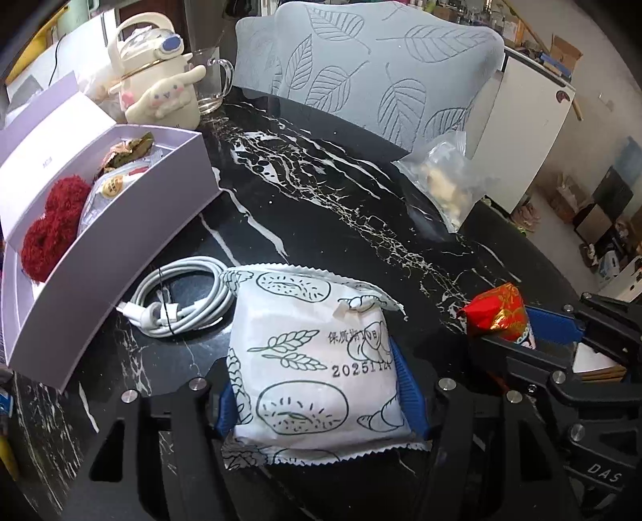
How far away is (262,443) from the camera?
0.208ft

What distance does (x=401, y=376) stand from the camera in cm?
8.3

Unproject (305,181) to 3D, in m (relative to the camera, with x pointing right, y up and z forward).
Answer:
(-0.012, 0.075, 0.195)

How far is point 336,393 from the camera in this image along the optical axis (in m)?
0.070

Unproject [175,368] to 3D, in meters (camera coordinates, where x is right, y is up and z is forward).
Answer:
(-0.081, -0.055, 0.113)

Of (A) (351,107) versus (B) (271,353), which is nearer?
(B) (271,353)

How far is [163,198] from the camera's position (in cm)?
13.8

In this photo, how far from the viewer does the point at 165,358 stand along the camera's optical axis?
116 millimetres

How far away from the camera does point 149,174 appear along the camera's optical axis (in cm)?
11.9

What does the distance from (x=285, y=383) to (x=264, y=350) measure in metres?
0.013

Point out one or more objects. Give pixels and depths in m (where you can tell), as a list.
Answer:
- clear bag (441, 184)
- coiled white cable (181, 297)
- black marble table (321, 192): 0.187 m
- cream kettle (161, 92): 0.164 m
- white snack bag (317, 361): 0.075 m
- open lilac box (133, 249): 0.131 m

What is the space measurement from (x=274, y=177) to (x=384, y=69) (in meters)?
0.300

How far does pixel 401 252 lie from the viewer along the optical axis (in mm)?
158

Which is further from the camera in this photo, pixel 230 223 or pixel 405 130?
pixel 405 130

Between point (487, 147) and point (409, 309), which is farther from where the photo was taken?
point (487, 147)

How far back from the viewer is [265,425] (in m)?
0.064

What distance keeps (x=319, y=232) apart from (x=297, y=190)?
4.7cm
